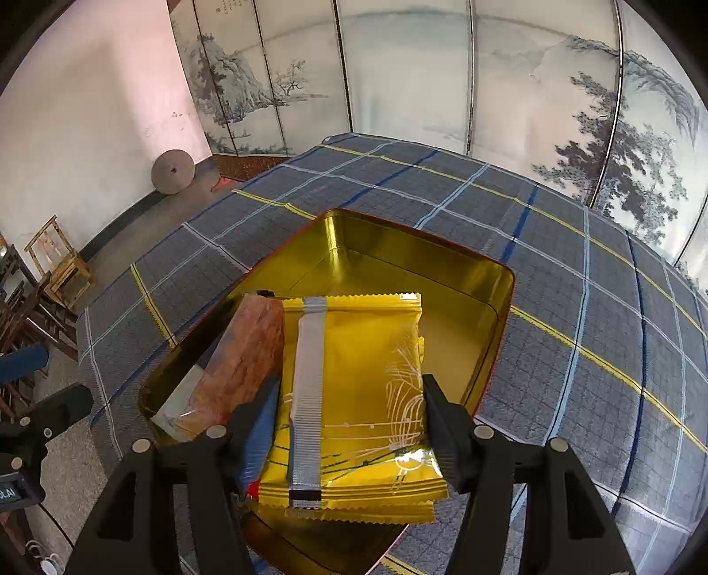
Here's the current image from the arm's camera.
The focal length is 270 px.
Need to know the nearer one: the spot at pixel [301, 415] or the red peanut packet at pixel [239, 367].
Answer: the spot at pixel [301, 415]
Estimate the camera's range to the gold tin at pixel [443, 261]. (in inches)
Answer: about 8.4 in
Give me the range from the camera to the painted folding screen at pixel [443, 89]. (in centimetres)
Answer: about 67.4 cm
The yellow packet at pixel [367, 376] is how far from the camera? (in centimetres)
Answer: about 10.6 cm
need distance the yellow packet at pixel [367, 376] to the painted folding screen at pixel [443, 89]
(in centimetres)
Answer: about 101.5 cm
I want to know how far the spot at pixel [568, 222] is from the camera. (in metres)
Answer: about 0.293 m
